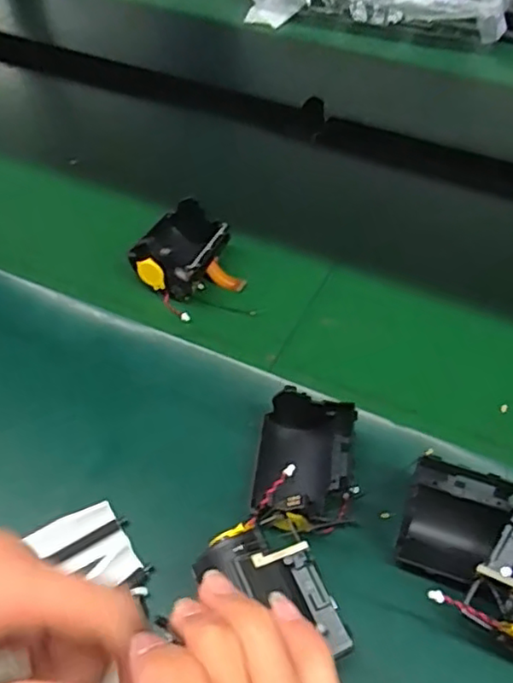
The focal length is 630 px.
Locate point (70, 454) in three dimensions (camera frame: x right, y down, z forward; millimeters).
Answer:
(-109, 67, 368)

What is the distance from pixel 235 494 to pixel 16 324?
0.607 ft

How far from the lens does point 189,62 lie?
0.82 metres

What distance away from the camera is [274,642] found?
185 millimetres

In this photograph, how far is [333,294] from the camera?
463 millimetres

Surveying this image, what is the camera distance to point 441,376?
0.41 metres

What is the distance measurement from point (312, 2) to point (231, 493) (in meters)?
0.66

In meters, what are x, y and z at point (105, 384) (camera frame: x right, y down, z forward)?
(-0.094, 0.028, 0.393)

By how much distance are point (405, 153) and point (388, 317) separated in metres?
0.23

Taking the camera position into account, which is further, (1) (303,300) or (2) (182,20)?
(2) (182,20)

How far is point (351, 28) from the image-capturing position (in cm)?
77.9

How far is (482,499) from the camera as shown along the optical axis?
0.32 meters

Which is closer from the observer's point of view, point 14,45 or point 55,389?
point 55,389

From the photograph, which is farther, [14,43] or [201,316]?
[14,43]

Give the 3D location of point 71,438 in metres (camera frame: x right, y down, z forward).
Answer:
(-0.110, 0.058, 0.374)

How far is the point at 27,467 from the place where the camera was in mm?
363

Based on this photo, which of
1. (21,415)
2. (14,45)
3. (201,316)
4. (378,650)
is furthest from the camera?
(14,45)

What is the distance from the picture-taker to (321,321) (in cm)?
44.8

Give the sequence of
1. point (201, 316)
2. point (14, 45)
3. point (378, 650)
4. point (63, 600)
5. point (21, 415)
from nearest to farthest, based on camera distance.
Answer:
point (63, 600)
point (378, 650)
point (21, 415)
point (201, 316)
point (14, 45)

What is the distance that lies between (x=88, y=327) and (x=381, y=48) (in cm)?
56.2

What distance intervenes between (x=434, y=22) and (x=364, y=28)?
8.1 centimetres

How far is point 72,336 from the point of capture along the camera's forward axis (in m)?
0.41

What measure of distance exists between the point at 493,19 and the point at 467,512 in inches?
24.67
